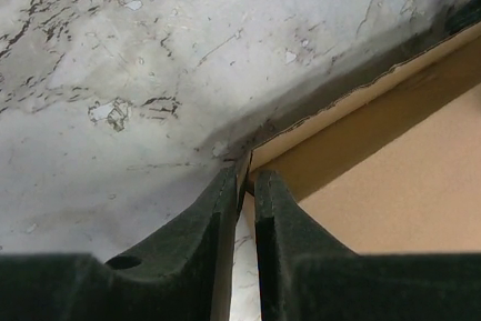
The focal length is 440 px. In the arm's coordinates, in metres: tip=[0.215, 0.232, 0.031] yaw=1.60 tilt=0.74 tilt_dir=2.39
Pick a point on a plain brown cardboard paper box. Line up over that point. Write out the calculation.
Plain brown cardboard paper box: pixel (406, 167)
Spot straight below the gripper: (219, 154)
Error right in the image ≈ 0.067 m
Error up in the image ≈ -0.010 m
Image right, in the arm's axes = (cos(yaw), sin(yaw)) = (cos(1.60), sin(1.60)) = (-0.029, 1.000)
Image up, in the arm's axes = (-sin(yaw), cos(yaw)) = (-1.000, -0.029)
Move = error right × image right + error up × image up = 0.067 × (-0.029, 1.000) + (-0.010) × (-1.000, -0.029) = (0.008, 0.067) m
Target = tip + move = (0.215, 0.232) + (0.008, 0.067) = (0.223, 0.299) m
Length of the move = √(0.008² + 0.067²) = 0.067 m
Already lined up (within 0.02 m)? 0.067 ≥ 0.02, so no
